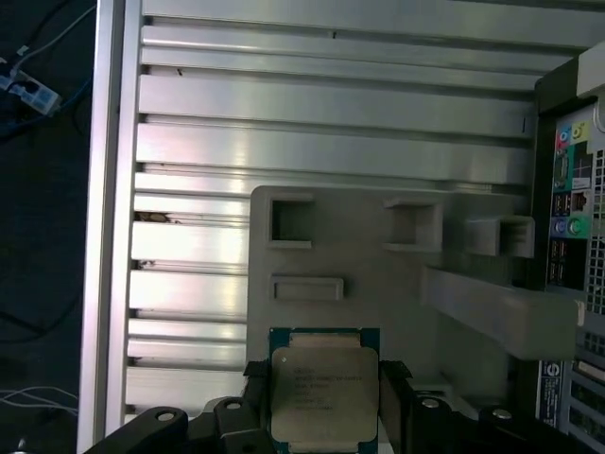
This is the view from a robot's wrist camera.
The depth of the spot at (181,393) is 30.5 cm.
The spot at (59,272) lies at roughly 110.6 cm from the camera.
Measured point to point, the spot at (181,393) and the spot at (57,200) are 103.9 cm apart.
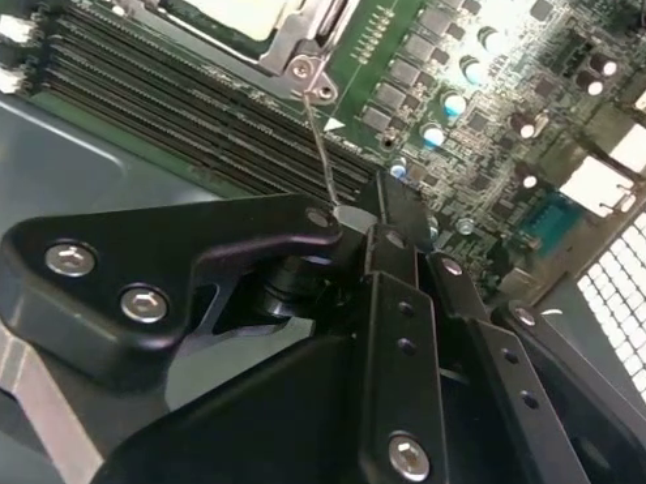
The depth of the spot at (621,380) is 15.8 cm.
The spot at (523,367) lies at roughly 9.0 cm from the camera.
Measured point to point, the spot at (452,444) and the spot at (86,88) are 20.0 cm apart.
